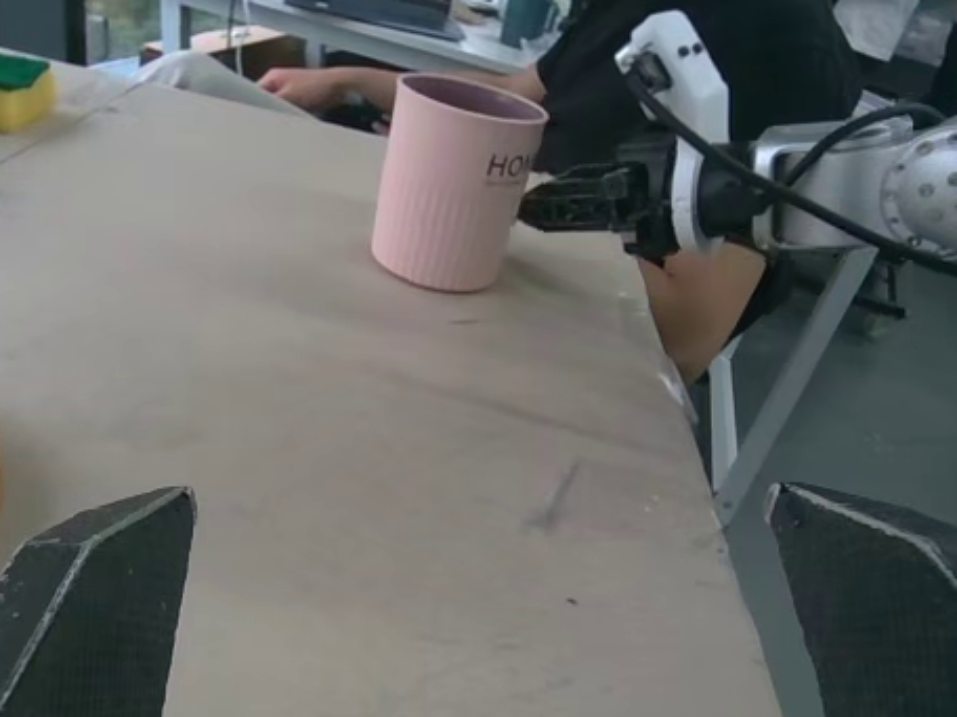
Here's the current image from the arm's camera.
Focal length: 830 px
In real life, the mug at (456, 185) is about 11.2 centimetres long.
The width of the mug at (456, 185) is 7.0 centimetres.
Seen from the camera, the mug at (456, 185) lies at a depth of 39.8 centimetres.
